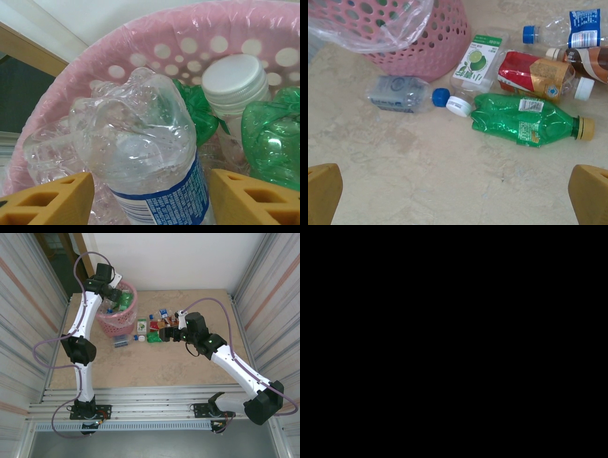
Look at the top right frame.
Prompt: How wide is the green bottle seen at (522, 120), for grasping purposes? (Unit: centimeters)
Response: 6.5 centimeters.

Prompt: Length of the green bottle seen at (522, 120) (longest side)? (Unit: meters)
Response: 0.158 meters.

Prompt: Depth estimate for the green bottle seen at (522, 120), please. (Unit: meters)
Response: 0.316 meters.

